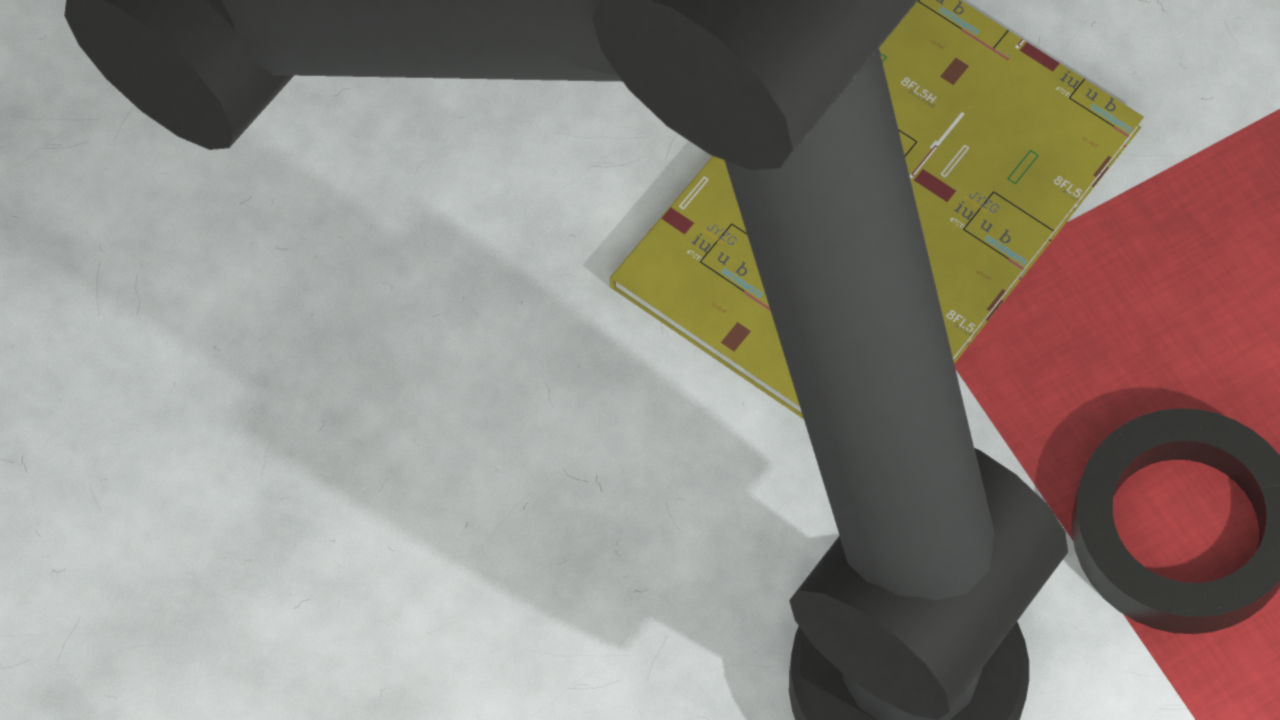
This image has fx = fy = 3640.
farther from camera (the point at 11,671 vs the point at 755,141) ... the point at 11,671
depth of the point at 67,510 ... 1.8 m
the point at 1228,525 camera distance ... 1.8 m
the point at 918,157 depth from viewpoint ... 1.9 m
